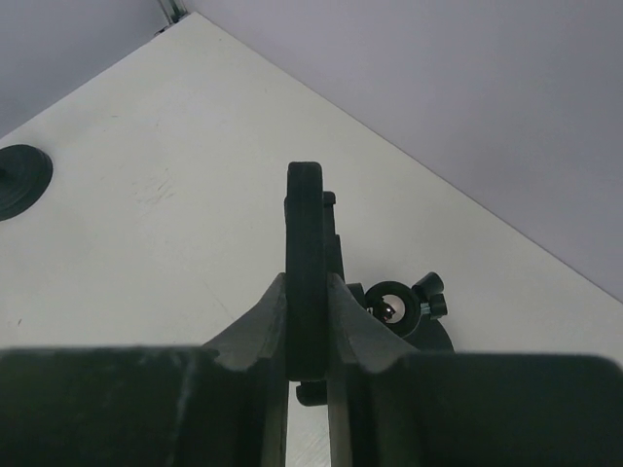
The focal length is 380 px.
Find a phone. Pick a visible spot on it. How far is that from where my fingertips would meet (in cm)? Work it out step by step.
Where the fingertips would meet: pixel (309, 283), depth ≈ 14.9 cm
Phone: pixel (306, 219), depth ≈ 12.5 cm
Forward = object depth - fingertip depth = 12.5 - 14.9 = -2.4 cm
Right of the fingertips ≈ -0.1 cm
Down from the fingertips ≈ -2.4 cm
Distance = √(forward² + right² + down²) = √((-2.4)² + (-0.1)² + (-2.4)²) = 3.4 cm
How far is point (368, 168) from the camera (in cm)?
42.5
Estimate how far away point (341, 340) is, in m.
0.09
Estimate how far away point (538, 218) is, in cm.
33.3
